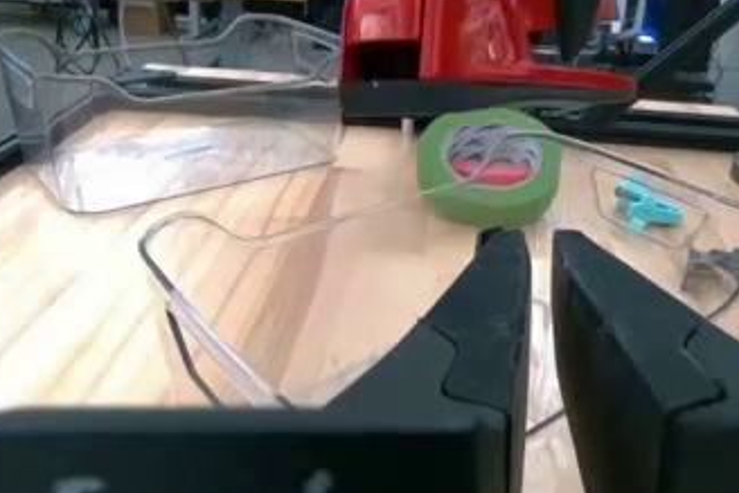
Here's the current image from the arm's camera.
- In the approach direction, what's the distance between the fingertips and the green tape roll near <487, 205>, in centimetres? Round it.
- Looks like 40 centimetres.
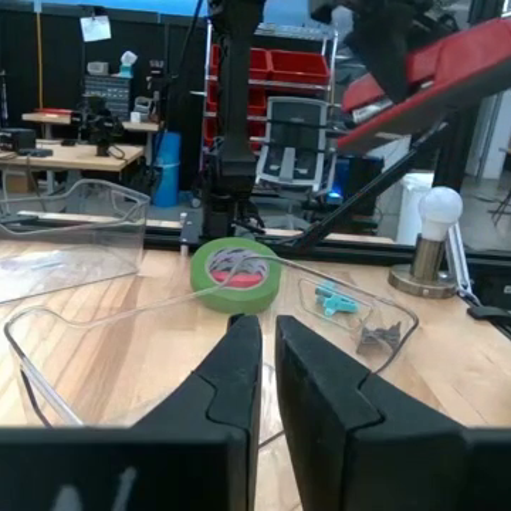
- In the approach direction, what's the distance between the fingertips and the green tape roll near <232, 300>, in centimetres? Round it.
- Looks like 40 centimetres.
